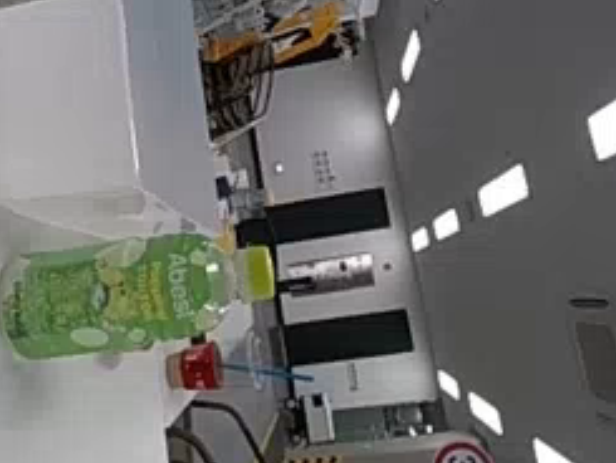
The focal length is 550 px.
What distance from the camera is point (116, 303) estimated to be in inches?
11.50

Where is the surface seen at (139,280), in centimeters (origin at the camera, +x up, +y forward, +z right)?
(-2.7, 29.5, -9.4)

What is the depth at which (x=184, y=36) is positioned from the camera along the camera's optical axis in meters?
0.538

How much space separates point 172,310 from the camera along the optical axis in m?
0.302

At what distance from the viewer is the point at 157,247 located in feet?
1.011

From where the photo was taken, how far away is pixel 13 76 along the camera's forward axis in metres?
0.304

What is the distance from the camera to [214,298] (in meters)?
0.321

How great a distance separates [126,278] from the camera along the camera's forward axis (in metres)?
0.294

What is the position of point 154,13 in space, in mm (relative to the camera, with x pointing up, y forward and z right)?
(213, 509, -150)

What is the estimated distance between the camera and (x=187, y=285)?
304 mm

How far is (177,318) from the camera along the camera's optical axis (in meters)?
0.306

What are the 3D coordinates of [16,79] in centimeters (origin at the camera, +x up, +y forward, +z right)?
(9.2, 30.4, -17.6)
